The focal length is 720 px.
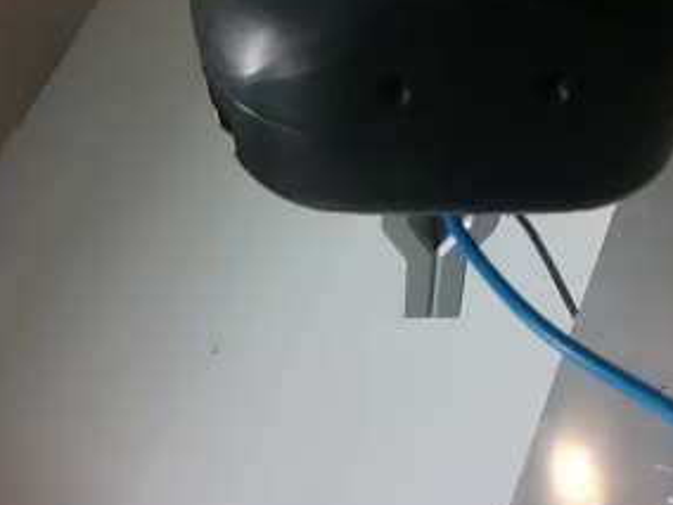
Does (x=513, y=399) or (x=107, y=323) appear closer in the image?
(x=513, y=399)

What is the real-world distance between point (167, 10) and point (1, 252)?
838 millimetres

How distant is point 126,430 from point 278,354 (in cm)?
35.2

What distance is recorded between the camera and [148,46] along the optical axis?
213.2 centimetres

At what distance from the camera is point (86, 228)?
1.821 metres

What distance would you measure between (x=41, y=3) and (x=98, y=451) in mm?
1489

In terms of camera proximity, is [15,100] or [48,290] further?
[15,100]

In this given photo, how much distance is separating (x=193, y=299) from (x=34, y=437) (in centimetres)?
44.3

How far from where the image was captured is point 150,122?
1920mm

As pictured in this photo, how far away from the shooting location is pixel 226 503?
120.2 cm

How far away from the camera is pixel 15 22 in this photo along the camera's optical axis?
2.216m

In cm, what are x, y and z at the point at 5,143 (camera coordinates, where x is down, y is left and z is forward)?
(-32.7, 99.3, 224.9)

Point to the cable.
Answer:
[626, 382]

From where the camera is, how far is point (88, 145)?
2.019 metres

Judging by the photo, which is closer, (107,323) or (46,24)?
(107,323)

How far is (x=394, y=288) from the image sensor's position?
4.071ft

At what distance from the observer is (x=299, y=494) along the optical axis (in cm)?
114.0

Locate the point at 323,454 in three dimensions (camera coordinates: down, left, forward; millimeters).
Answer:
(325, 21, 1152)
